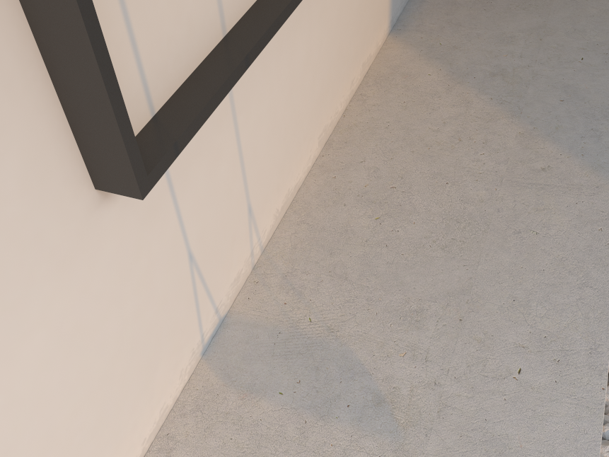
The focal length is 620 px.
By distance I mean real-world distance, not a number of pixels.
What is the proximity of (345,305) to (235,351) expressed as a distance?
363 millimetres

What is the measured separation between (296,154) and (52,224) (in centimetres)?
121

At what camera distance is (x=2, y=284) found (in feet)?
3.26

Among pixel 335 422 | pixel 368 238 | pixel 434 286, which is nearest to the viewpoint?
pixel 335 422

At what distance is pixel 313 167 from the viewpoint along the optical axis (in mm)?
2391

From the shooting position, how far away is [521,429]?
158 centimetres

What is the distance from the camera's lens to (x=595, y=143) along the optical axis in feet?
7.84

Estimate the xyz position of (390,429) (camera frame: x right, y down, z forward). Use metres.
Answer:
(0.23, 0.52, 1.60)

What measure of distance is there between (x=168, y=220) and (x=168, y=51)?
1.24ft

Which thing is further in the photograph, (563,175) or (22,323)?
(563,175)

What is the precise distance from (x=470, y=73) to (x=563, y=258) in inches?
43.5

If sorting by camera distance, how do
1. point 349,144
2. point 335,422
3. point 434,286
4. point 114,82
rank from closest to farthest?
1. point 114,82
2. point 335,422
3. point 434,286
4. point 349,144

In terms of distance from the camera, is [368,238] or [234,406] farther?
[368,238]

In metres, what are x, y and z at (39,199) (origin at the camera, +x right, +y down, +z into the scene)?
(-0.44, -0.05, 1.04)

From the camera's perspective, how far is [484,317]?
6.04ft

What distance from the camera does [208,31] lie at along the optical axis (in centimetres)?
142

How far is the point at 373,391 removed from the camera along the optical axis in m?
1.68

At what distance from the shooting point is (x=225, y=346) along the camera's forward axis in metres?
1.81

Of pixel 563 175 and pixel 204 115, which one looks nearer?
pixel 204 115

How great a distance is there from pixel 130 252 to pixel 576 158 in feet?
5.63

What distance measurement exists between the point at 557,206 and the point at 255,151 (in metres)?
1.05

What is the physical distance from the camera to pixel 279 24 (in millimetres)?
1569

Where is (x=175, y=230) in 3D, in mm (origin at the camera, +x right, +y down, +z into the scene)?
(-310, 6, 1500)
